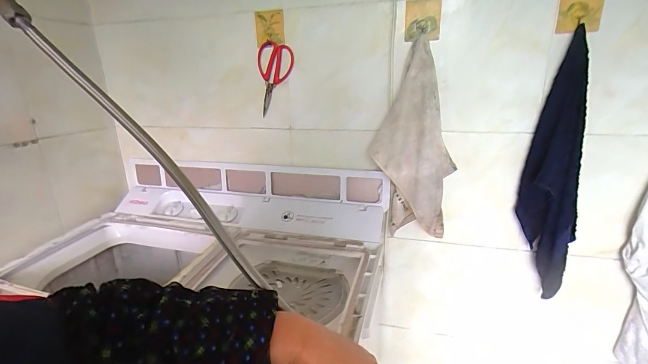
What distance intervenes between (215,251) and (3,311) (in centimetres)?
58.3

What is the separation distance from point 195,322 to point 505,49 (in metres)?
0.774

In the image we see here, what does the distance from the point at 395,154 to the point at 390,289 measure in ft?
1.399

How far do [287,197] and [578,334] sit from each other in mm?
854

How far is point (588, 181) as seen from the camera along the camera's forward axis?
2.507 feet

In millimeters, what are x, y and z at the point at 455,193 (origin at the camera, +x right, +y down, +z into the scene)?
(340, 30, 873)

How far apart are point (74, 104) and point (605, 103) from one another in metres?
1.235

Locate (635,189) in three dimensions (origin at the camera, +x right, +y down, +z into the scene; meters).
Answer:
(0.680, 0.016, 0.738)

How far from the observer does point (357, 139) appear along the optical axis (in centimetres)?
90.5

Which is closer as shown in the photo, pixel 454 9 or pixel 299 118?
pixel 454 9

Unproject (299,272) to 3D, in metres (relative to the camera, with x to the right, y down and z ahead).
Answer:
(-0.059, 0.219, 0.820)

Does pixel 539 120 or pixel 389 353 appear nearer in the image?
pixel 539 120

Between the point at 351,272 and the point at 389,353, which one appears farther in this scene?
the point at 389,353

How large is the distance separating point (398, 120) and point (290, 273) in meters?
0.449

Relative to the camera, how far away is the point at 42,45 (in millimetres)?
398

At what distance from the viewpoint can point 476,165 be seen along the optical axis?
820mm

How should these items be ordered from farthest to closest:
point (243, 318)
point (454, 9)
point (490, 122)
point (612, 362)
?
point (612, 362)
point (490, 122)
point (454, 9)
point (243, 318)

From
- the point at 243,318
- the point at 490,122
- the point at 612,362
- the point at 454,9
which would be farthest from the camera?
the point at 612,362

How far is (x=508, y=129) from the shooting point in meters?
0.776

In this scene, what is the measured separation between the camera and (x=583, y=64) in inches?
26.28

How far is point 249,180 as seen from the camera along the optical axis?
1.010 m

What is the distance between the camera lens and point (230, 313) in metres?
0.320

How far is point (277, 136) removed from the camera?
958 mm
